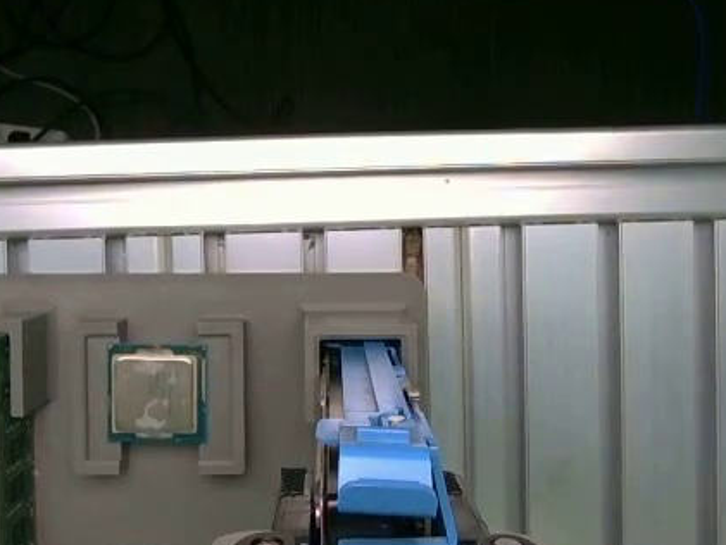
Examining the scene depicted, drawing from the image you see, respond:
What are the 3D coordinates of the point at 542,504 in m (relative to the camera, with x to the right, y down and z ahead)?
(0.074, 0.096, 0.290)

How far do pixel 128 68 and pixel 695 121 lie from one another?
3.060 feet

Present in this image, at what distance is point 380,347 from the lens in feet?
0.735

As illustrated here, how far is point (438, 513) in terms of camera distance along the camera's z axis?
12.6 cm

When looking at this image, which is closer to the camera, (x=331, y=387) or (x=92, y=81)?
(x=331, y=387)

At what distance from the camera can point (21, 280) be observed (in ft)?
0.866

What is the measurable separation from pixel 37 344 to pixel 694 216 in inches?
10.47

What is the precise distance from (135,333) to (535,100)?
97.0cm

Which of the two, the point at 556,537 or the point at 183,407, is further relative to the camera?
the point at 556,537

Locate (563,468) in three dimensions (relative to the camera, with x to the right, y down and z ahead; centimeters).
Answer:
(8.2, 8.1, 28.9)

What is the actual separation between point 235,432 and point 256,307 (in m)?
0.048

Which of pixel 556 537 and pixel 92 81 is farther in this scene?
pixel 92 81

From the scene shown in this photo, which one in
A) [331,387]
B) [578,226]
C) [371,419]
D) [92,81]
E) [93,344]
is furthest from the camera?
[92,81]

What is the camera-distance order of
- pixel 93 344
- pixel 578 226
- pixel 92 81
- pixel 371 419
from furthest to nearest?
pixel 92 81 → pixel 578 226 → pixel 93 344 → pixel 371 419

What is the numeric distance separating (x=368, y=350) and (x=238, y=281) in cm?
7.4

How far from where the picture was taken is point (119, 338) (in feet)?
0.849

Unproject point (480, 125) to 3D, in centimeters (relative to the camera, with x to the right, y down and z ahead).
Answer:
(19.0, -24.0, 110.6)

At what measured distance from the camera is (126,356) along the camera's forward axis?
0.256m

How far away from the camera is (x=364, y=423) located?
157 millimetres

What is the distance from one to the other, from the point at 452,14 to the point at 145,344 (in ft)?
3.170

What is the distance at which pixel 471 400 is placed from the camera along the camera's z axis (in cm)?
28.5

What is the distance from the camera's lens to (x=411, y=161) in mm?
274

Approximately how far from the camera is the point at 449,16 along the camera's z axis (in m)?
1.088
